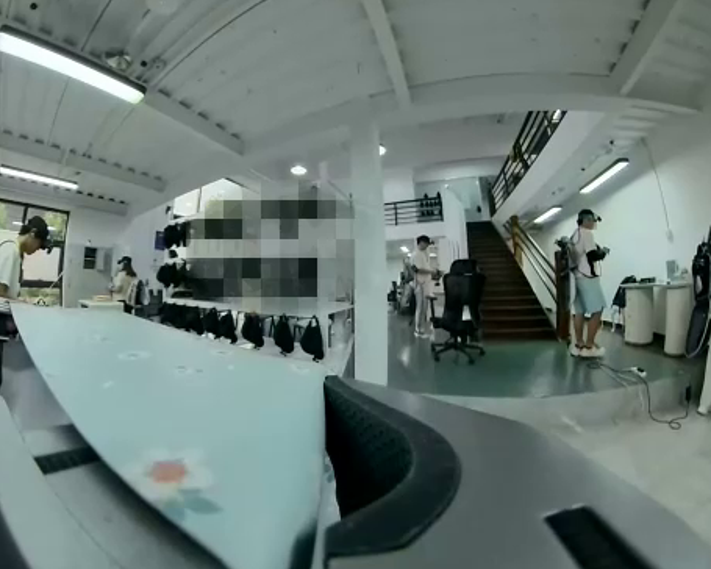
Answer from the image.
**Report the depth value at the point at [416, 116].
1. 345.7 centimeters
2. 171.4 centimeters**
2. 171.4 centimeters

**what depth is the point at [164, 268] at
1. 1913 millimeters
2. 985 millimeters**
1. 1913 millimeters

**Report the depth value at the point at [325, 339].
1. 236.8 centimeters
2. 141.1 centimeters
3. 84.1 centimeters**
2. 141.1 centimeters

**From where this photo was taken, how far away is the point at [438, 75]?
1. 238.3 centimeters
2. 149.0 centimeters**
2. 149.0 centimeters

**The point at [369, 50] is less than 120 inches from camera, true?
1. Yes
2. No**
1. Yes

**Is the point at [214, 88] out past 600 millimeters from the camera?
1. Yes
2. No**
1. Yes

